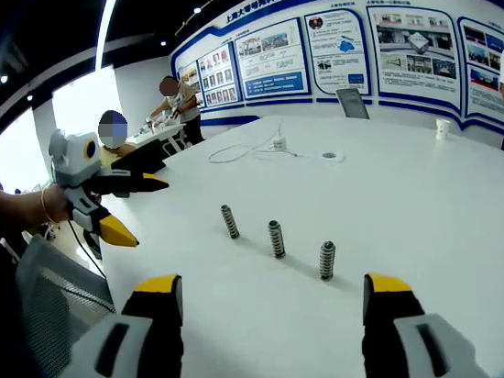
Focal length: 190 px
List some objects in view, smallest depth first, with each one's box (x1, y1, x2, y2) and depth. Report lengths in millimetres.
metal spring: [319, 240, 335, 281]; 182 mm
metal spring: [268, 220, 285, 259]; 225 mm
metal spring: [221, 205, 240, 239]; 272 mm
white power adapter: [272, 137, 287, 151]; 598 mm
gray mesh chair: [336, 88, 369, 119]; 1245 mm
information poster board: [305, 9, 370, 94]; 1618 mm
information poster board: [236, 19, 309, 99]; 2226 mm
information poster board: [198, 44, 241, 106]; 2927 mm
information poster board: [179, 61, 203, 106]; 3444 mm

